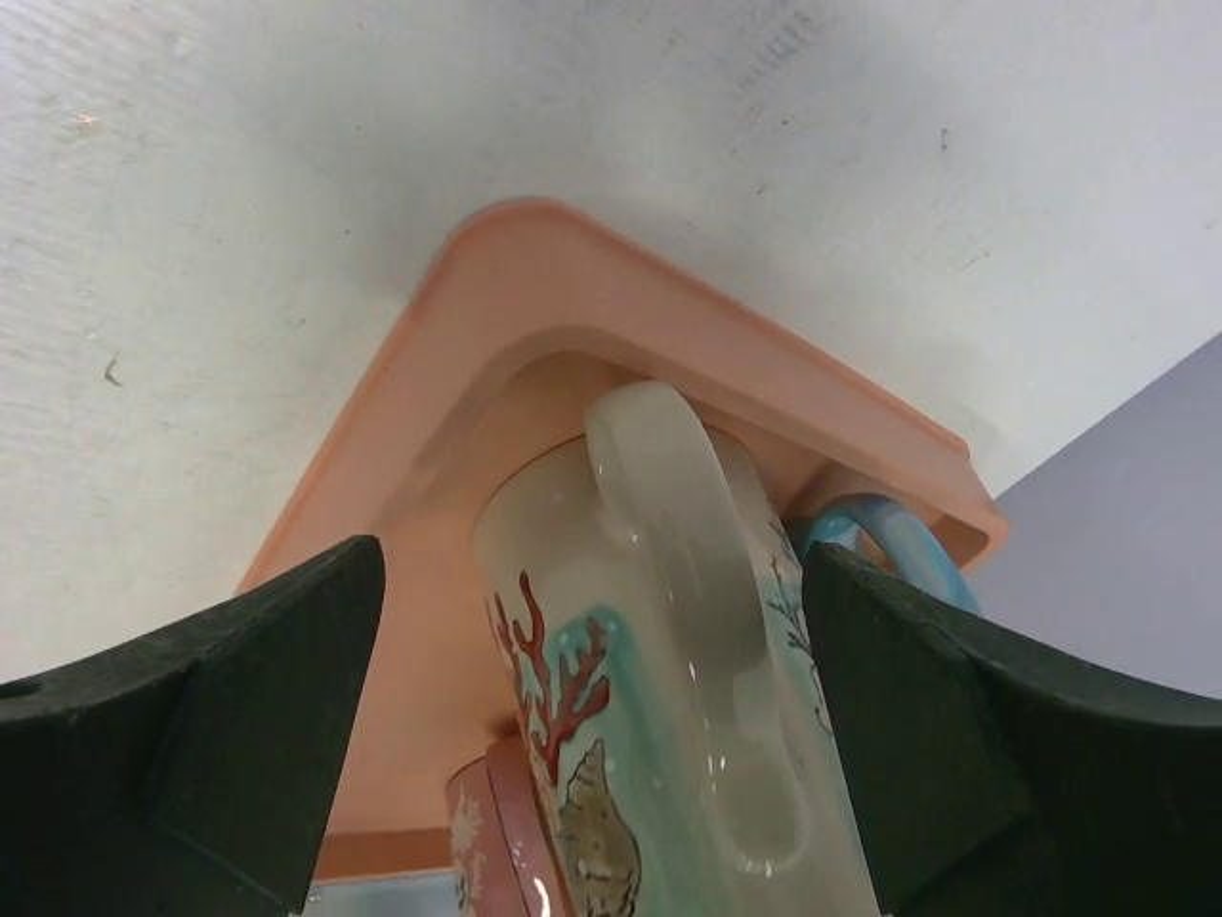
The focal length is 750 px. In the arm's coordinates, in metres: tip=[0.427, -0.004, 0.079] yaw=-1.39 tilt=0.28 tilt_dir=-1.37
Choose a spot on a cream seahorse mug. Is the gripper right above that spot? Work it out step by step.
Cream seahorse mug: pixel (579, 543)
Going straight down, the gripper lands at: (533, 367)
Offset right in the picture ≈ 0.003 m
Offset up in the picture ≈ -0.029 m
Picture right, in the arm's axes = (cos(yaw), sin(yaw)) = (cos(-1.39), sin(-1.39)) = (0.180, -0.984)
Picture up, in the arm's axes = (-sin(yaw), cos(yaw)) = (0.984, 0.180)
Move = offset right · picture right + offset up · picture up = 0.003 · (0.180, -0.984) + (-0.029) · (0.984, 0.180) = (-0.028, -0.008) m
New position = tip + move = (0.427, -0.004) + (-0.028, -0.008) = (0.399, -0.012) m
Distance to move = √((-0.028)² + (-0.008)²) = 0.029 m
Lined up (within 0.02 m)? 0.029 ≥ 0.02, so no
